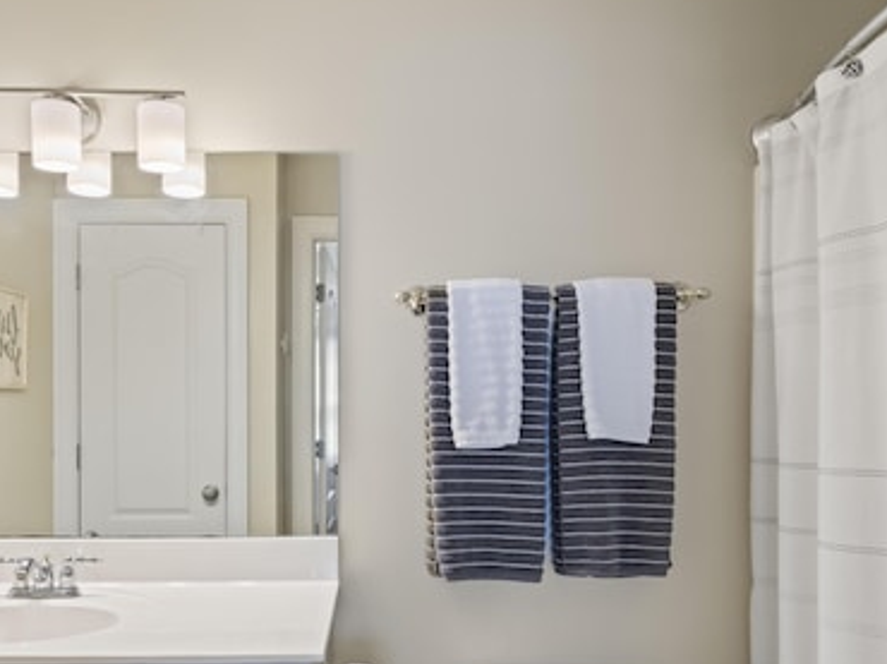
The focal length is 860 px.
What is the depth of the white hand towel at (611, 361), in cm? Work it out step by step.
Edges: (615, 277), (615, 442)
Actual size ~ 34.7 cm
Size in the image = 442 - 277 = 165 px
Distance from the camera = focal length * actual size / size in the image = 860 * 34.7 / 165 = 180.9 cm
